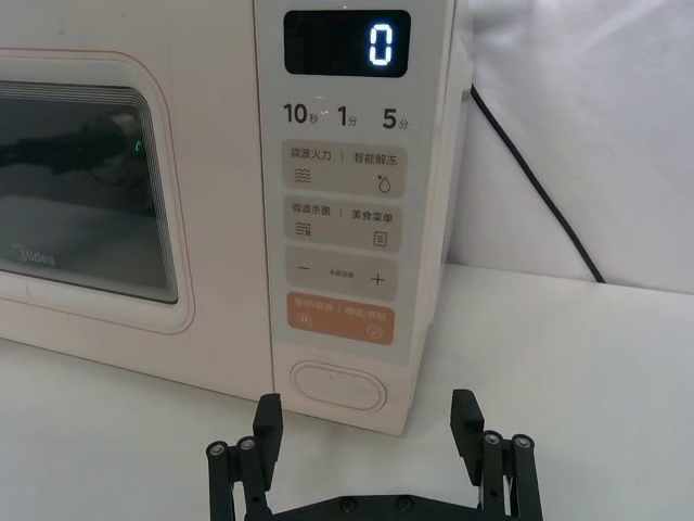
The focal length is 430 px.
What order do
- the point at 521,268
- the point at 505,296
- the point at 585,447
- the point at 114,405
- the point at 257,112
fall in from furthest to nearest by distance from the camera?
the point at 521,268 > the point at 505,296 > the point at 114,405 > the point at 585,447 > the point at 257,112

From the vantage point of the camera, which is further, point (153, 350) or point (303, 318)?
point (153, 350)

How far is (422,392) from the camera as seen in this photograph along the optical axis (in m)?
0.30

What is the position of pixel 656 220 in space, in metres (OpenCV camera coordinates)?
(0.311, -0.042, 0.423)

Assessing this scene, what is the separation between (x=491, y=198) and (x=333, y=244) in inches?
12.42

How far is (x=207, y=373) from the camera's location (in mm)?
276

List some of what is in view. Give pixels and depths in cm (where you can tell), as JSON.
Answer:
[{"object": "button", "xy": [337, 386], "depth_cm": 24.6}, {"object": "black cable", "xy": [531, 175]}, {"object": "orange key", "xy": [342, 317], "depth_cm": 22.5}]

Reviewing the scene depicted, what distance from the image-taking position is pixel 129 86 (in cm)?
20.9

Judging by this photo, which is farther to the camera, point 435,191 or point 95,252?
point 95,252

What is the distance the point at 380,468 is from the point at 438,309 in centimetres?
19.0

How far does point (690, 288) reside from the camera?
1.441 feet

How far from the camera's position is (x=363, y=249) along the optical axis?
206 mm

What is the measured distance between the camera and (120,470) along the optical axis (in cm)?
24.0

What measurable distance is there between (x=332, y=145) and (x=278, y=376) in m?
0.14

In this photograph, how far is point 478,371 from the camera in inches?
12.89

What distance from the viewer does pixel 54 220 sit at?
0.878 feet

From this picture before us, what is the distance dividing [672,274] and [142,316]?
499mm

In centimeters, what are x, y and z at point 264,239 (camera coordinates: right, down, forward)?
(-4.2, -1.2, 22.0)
